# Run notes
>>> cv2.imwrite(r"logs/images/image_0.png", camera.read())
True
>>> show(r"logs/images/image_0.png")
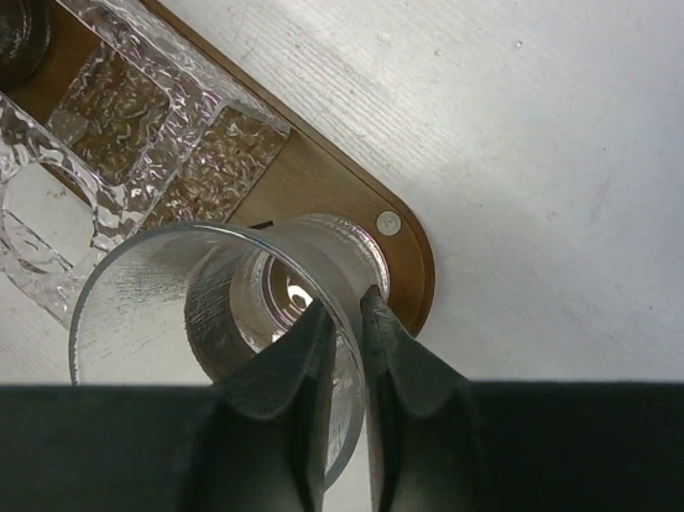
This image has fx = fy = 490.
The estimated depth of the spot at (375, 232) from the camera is 22.6 cm.
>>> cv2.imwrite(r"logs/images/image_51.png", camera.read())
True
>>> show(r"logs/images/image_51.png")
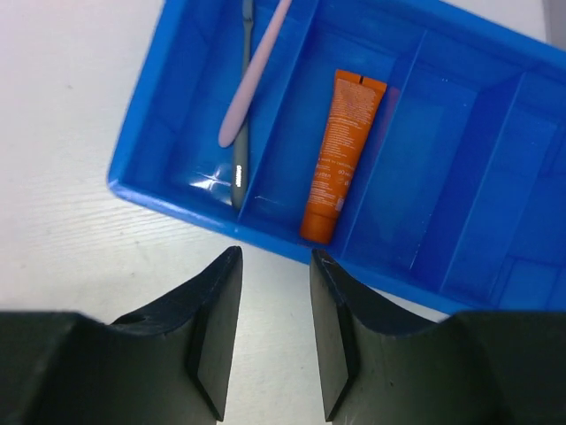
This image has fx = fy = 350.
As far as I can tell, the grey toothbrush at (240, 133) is 30.3 cm from the camera.
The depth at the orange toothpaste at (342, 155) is 29.0 cm.
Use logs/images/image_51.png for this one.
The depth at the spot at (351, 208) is 28.0 cm.
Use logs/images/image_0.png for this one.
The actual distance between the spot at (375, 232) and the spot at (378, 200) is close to 1.4 cm.
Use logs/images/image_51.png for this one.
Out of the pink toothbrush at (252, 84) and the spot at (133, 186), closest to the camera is the spot at (133, 186).
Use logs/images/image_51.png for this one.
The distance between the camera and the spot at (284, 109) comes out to 31.0 cm.
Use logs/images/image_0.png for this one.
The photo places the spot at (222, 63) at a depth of 22.5 cm.
